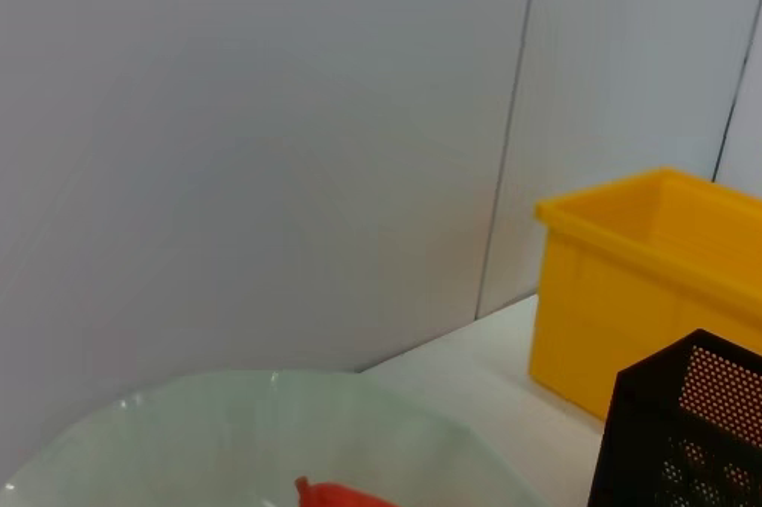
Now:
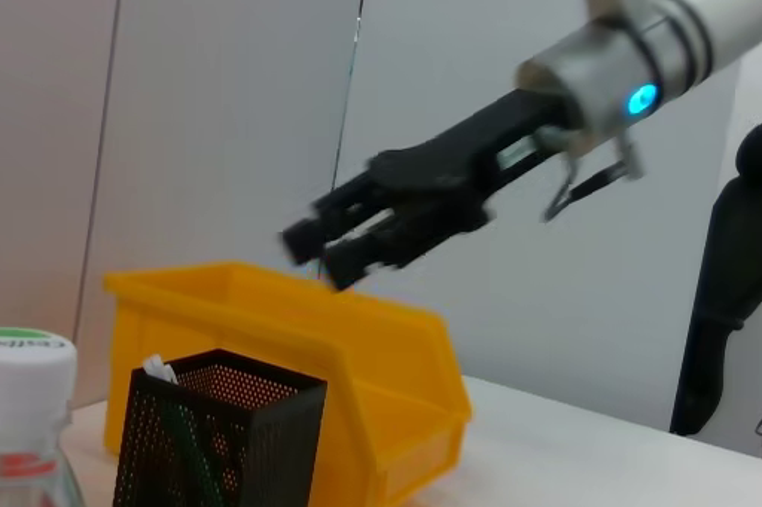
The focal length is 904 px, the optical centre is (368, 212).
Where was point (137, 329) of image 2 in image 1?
[574, 265]
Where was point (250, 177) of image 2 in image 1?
[667, 45]
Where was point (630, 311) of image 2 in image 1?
out of view
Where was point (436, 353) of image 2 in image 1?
out of view
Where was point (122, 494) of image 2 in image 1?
[601, 499]
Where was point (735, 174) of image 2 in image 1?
out of view
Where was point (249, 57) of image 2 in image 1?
out of view
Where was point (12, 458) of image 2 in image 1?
out of view
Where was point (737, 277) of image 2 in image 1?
out of view
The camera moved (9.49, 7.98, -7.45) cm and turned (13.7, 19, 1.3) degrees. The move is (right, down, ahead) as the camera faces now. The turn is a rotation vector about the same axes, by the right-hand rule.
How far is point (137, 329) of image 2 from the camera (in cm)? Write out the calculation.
In image 1: (574, 265)
Lens distortion: small
Without the rotation = (574, 265) rotated by (-13.7, -19, -1.3) degrees = (275, 486)
Disparity in y = 486 - 329 = 157 px
Pixels from centre = 486 - 212 = 274 px
Depth = (focal length * move down - pixels from centre * move ahead) / disparity = (904 * 7.98 - 274 * (-7.45)) / 157 = (7213.92 - (-2041.3)) / 157 = 9255.22 / 157 = 59.0 cm
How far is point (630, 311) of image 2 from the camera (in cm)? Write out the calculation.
In image 1: out of view, so can't triangulate
Depth ~ 94.0 cm
